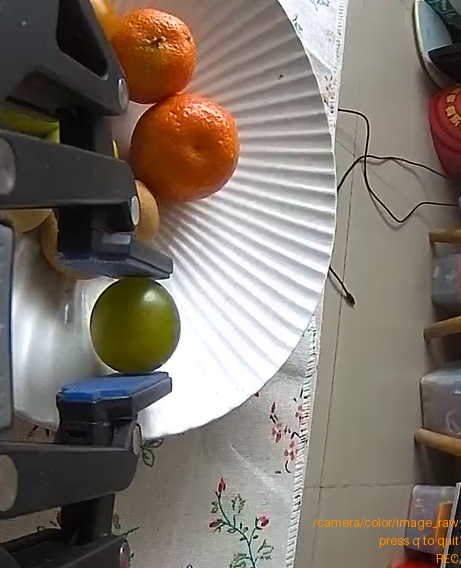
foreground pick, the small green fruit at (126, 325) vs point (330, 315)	The small green fruit at (126, 325).
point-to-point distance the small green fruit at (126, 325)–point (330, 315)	76.9 cm.
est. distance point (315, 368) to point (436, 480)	93.2 cm.
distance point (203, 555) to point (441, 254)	104.4 cm.
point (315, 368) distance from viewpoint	27.9 cm.
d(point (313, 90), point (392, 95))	95.5 cm.
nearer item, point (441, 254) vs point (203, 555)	Point (203, 555).
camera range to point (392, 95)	108.8 cm.
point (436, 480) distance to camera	103.6 cm.
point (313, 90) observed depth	24.3 cm.
